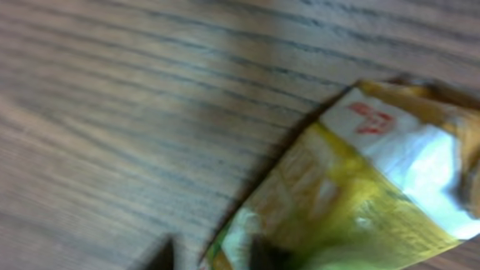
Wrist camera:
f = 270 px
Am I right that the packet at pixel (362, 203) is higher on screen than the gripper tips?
yes

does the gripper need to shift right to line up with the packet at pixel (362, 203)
yes

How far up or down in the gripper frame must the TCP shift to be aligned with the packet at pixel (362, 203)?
23 mm up

